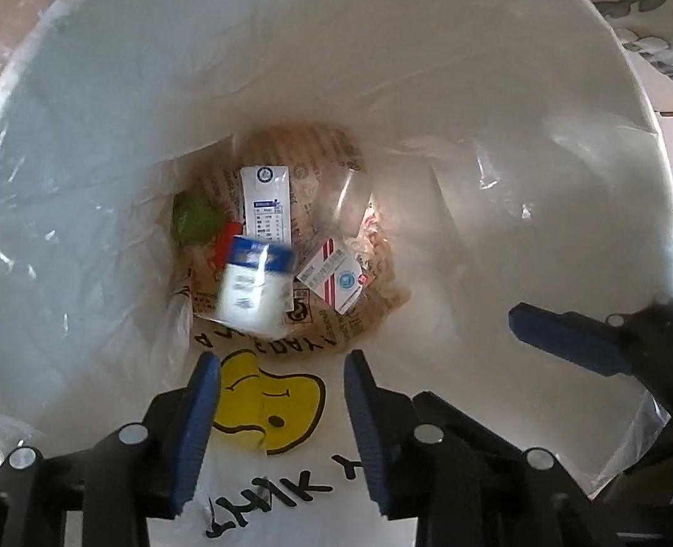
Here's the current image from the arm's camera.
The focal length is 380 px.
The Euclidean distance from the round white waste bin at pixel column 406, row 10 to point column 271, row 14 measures 49 millimeters.
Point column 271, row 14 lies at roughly 96 millimeters from the camera.
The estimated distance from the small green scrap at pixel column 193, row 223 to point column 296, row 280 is 99 millimeters.
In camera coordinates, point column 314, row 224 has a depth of 329 millimeters.
